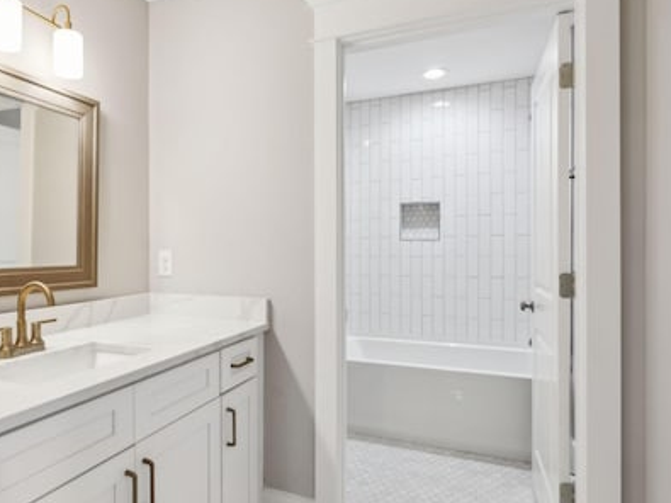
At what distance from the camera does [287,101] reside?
200cm

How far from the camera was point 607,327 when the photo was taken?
66.3 inches

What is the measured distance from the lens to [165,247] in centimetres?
221

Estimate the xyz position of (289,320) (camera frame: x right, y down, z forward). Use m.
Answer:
(-0.21, 0.29, 2.03)

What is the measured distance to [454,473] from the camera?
107 inches

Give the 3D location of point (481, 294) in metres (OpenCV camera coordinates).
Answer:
(1.08, 0.33, 3.95)

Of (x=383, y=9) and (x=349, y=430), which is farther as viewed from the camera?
(x=349, y=430)

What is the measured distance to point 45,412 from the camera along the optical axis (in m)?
0.93

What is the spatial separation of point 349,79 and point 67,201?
240cm

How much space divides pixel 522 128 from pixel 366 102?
1213mm

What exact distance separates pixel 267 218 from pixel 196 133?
0.54m

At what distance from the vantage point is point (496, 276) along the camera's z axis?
392cm

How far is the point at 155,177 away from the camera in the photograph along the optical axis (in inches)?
87.3

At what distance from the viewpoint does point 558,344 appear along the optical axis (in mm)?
1880

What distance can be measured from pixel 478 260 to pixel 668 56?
252 centimetres

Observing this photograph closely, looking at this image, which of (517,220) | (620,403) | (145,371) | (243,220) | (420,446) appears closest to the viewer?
(145,371)

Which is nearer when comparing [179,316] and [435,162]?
[179,316]

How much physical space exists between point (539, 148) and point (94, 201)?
199 cm

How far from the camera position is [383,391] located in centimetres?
309

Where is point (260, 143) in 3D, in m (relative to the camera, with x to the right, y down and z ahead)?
(-0.33, -0.47, 2.05)

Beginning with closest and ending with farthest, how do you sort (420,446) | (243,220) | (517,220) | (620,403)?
(620,403) → (243,220) → (420,446) → (517,220)

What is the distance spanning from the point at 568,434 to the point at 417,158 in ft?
8.52

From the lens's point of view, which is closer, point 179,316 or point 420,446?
point 179,316
